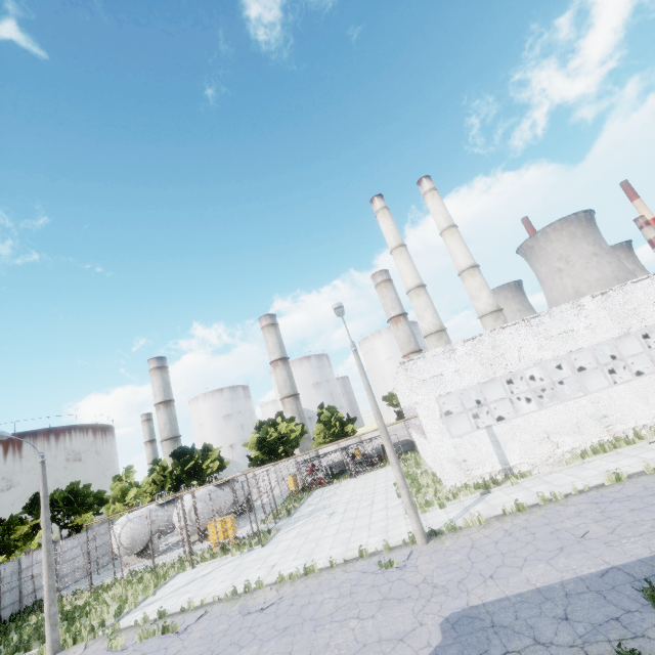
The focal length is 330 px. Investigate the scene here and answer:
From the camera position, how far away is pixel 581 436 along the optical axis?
18.1 metres

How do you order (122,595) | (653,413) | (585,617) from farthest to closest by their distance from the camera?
1. (122,595)
2. (653,413)
3. (585,617)

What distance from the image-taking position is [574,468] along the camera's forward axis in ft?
53.0

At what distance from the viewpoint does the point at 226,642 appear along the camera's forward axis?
11031 mm

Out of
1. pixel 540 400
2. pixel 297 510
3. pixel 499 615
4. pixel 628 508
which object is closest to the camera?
pixel 499 615

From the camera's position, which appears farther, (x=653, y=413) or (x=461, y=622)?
(x=653, y=413)

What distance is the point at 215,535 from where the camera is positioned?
22.6m

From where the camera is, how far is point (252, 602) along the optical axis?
1338 cm

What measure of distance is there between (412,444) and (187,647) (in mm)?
32117

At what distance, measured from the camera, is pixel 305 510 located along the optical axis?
26922mm

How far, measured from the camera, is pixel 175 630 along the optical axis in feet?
42.7

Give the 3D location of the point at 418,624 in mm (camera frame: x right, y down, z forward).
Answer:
(2413, 7922, 8727)

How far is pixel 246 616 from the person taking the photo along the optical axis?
12352mm

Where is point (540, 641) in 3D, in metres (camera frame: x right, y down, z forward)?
(4.53, 6.66, 6.95)

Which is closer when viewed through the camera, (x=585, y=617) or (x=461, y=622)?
(x=585, y=617)

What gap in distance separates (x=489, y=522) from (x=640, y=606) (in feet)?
21.9

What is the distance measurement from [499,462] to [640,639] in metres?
12.9

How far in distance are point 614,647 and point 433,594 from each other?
4.66 m

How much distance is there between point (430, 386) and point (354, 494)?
1249 cm

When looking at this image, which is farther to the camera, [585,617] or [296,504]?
[296,504]

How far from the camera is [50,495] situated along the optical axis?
107 ft

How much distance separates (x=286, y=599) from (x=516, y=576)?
27.7 ft

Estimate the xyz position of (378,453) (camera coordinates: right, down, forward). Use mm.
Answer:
(6192, 15450, 40031)
